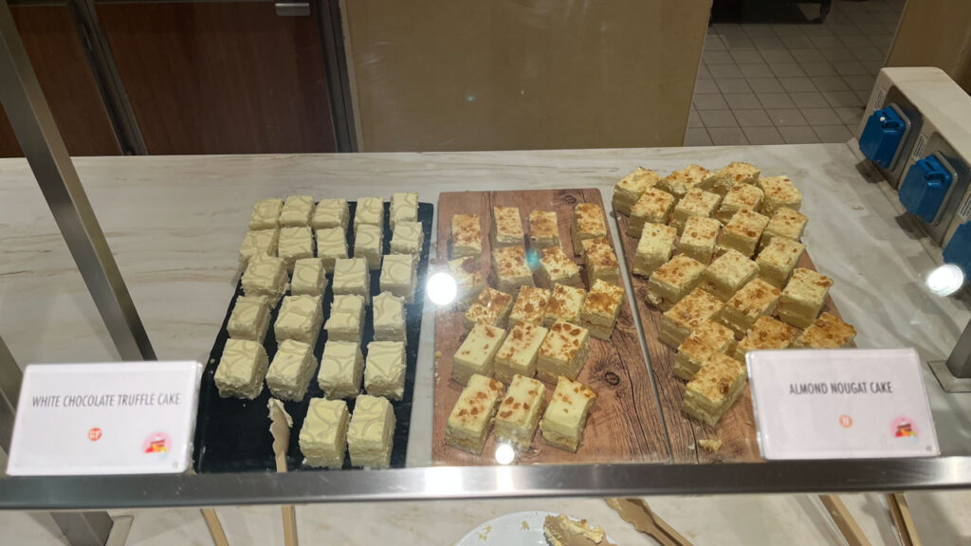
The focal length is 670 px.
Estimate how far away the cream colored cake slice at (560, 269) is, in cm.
62.7
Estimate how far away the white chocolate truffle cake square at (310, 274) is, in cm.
61.9
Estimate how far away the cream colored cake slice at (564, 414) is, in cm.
50.5
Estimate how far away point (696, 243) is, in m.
0.644
